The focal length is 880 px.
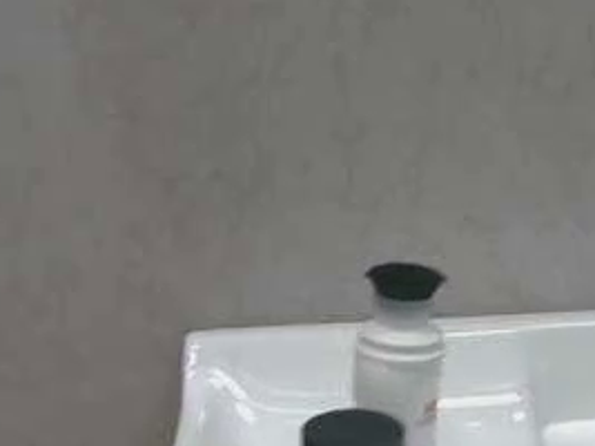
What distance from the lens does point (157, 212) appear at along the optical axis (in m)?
0.552

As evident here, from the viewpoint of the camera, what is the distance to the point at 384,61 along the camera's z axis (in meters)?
0.535

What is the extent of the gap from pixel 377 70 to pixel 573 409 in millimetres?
247

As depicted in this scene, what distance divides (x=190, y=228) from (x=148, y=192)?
3.4 cm

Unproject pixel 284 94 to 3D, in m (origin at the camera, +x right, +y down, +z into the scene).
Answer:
(-0.007, -0.077, 0.538)

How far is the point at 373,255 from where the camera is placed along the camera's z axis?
55.8 cm

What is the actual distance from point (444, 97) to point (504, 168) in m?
0.059

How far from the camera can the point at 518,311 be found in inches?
22.33

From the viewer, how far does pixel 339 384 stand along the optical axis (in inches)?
21.11

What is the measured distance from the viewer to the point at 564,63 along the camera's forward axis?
0.537 metres

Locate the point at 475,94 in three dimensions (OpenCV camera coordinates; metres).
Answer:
(0.110, -0.078, 0.540)

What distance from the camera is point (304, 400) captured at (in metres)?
0.533

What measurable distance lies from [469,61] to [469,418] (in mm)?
217

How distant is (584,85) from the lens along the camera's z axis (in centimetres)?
54.0

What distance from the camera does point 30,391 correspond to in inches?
22.55

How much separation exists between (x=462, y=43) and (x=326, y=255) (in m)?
0.154

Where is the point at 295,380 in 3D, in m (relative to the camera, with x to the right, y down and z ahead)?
(-0.001, 0.097, 0.537)

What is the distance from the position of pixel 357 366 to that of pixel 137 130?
0.778 ft
